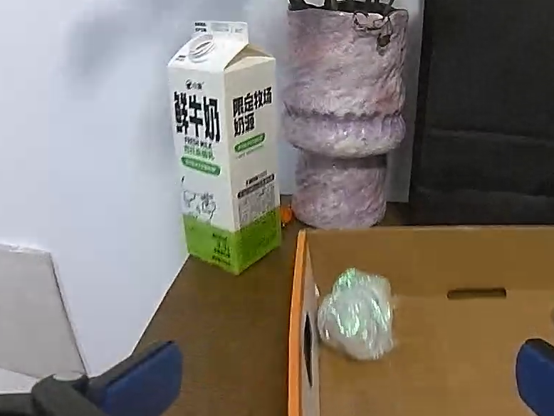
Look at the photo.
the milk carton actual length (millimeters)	233
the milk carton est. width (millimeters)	94
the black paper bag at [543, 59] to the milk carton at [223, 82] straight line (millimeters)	306
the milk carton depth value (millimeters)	417
